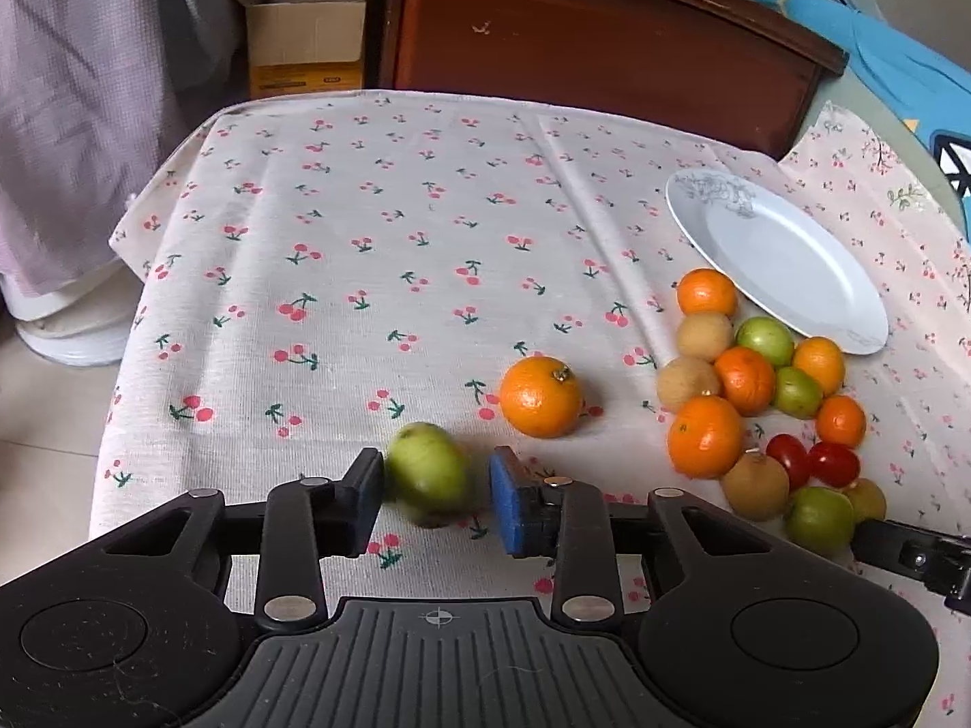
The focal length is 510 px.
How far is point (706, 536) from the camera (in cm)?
8.0
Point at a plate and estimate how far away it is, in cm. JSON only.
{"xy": [755, 236], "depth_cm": 32.4}
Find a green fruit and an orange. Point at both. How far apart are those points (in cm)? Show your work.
Green fruit: pixel (759, 332), depth ≈ 21.9 cm
Orange: pixel (540, 394), depth ≈ 17.6 cm
Offset in the image plane ≈ 12.7 cm
Depth offset = 21.9 - 17.6 = 4.3 cm
Total distance = √(offset in the image plane² + depth offset²) = √(12.7² + 4.3²) = 13.4 cm
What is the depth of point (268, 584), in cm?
6.5
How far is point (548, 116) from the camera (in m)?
0.404
